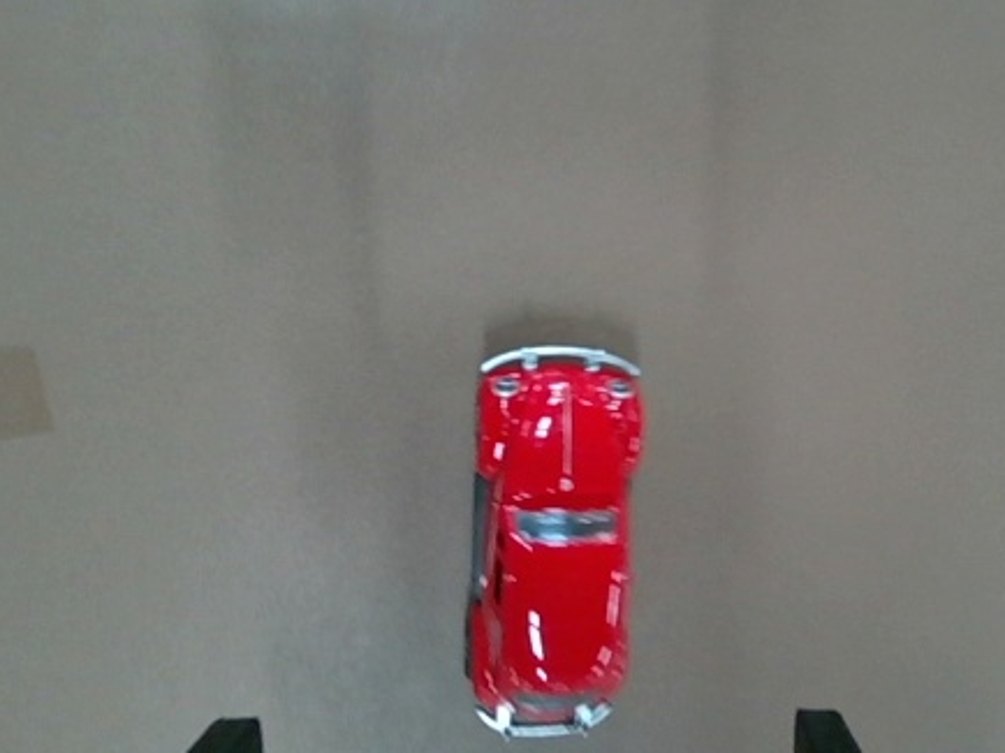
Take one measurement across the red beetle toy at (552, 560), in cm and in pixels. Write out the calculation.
Real size ≈ 11.0 cm
Endpoints: (544, 735), (563, 346)
Apparent size = √((563 − 544)² + (735 − 346)²) = 389 px
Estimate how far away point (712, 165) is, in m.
0.246
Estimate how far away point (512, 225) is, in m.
0.239
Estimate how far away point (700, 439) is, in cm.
26.6
